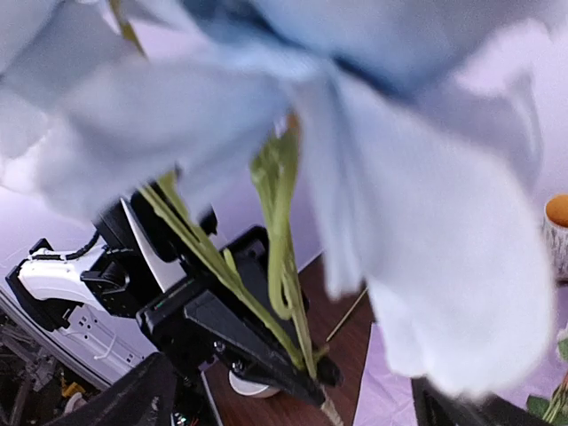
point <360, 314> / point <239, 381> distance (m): 0.263
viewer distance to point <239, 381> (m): 0.494
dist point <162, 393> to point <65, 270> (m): 0.293
